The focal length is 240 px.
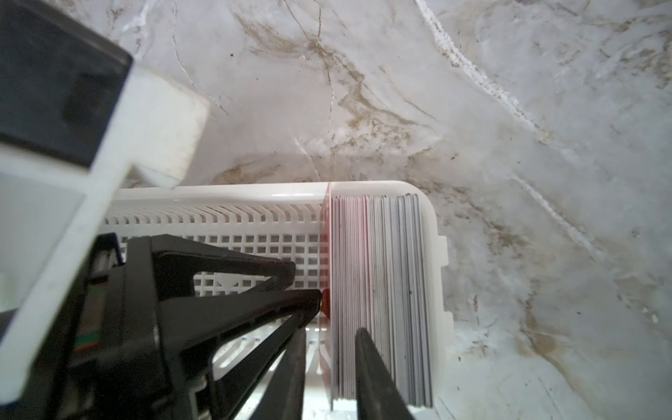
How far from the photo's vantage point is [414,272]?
0.344 ft

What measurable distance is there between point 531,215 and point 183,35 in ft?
1.03

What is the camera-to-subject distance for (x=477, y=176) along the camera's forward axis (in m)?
0.16

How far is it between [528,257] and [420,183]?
0.08 meters

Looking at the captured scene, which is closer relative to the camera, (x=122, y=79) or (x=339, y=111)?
(x=122, y=79)

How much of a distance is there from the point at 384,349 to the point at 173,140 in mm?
107

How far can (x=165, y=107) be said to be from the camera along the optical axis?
0.07 meters

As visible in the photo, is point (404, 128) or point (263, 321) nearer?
point (263, 321)

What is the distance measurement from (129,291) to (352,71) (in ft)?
0.62

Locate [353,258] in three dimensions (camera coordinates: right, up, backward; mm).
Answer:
(10, -21, -108)

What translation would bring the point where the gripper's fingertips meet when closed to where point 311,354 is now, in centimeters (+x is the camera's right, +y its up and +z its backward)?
(-1.3, -3.6, -5.5)

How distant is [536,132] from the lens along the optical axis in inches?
6.45

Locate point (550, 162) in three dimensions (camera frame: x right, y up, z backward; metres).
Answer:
(0.149, 0.029, -0.159)

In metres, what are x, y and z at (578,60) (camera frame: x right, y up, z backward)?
(0.177, 0.099, -0.168)

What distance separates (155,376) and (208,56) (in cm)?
23.0

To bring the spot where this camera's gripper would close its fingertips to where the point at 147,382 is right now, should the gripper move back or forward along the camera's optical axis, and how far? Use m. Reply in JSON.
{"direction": "back", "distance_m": 0.025}

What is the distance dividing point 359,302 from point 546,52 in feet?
0.71

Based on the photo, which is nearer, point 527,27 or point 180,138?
point 180,138

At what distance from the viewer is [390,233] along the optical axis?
0.11 meters

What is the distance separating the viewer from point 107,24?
0.23 metres

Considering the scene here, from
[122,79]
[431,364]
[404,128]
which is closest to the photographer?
[122,79]

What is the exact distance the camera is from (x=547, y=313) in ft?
0.47

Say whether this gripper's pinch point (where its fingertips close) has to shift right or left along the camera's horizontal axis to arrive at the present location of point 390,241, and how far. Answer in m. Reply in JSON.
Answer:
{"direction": "right", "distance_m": 0.026}

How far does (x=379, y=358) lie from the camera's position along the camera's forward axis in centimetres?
7.7

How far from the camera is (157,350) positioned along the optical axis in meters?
0.07

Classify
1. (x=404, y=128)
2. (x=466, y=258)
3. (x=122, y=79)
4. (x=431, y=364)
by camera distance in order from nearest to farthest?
1. (x=122, y=79)
2. (x=431, y=364)
3. (x=466, y=258)
4. (x=404, y=128)

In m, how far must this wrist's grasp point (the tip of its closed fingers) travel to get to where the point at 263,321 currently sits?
0.03
